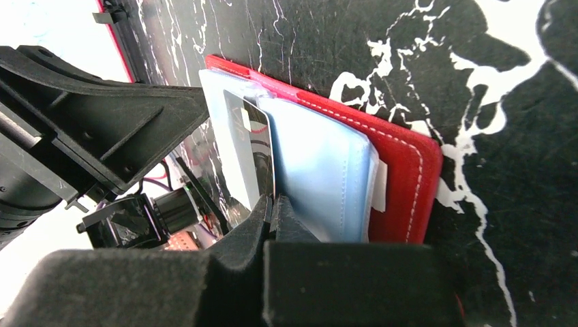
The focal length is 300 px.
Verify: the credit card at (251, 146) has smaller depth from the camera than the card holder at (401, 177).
no
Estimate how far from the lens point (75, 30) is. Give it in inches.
15.3 inches
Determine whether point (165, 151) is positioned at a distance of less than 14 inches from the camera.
yes
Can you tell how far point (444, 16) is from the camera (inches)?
2.4 inches
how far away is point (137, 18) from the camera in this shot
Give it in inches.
13.3 inches
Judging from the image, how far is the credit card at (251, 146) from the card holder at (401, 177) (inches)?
3.4 inches
